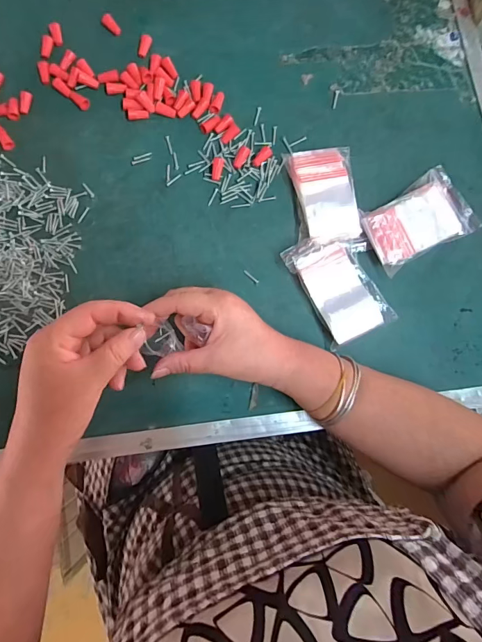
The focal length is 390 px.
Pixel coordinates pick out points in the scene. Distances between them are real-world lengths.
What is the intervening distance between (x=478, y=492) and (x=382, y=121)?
0.369 meters

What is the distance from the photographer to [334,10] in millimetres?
441

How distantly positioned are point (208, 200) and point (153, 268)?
0.092m

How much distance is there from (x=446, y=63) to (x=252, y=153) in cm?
25.5

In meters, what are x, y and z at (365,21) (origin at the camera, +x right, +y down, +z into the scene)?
(0.145, -0.351, 0.441)

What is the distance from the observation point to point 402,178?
1.393 ft

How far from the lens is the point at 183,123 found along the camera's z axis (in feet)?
1.349

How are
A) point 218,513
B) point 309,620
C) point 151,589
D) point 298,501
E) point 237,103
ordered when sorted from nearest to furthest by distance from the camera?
point 309,620, point 151,589, point 298,501, point 218,513, point 237,103

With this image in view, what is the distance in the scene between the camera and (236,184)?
410 mm

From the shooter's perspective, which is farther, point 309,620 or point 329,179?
point 329,179

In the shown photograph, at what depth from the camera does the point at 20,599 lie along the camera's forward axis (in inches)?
11.31

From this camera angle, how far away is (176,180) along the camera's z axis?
0.406 meters

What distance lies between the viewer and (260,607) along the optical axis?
0.777 feet

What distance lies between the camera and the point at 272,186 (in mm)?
413

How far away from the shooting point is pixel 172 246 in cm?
40.4

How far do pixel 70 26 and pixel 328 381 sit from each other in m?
0.476

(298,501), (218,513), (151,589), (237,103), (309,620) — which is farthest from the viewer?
(237,103)

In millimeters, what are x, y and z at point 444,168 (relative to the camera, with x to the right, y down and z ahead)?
(221, -169, 434)

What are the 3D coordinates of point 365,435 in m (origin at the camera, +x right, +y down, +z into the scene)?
(0.104, 0.095, 0.350)

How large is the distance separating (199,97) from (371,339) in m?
0.318

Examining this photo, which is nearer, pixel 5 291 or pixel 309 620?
pixel 309 620

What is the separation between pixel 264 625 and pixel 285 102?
17.84 inches

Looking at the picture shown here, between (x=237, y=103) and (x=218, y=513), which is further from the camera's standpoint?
(x=237, y=103)
